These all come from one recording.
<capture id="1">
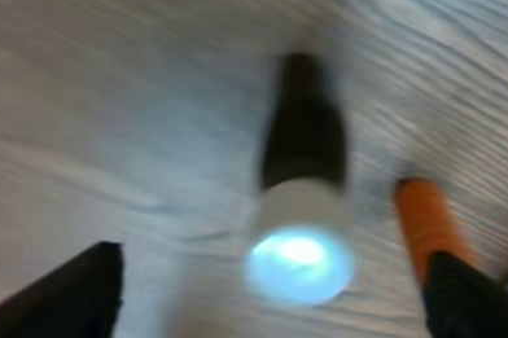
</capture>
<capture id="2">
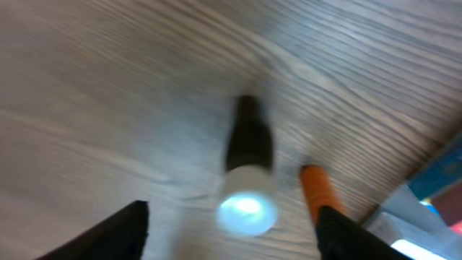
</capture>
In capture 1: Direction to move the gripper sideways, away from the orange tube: left.
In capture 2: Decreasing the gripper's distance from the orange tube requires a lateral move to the right.
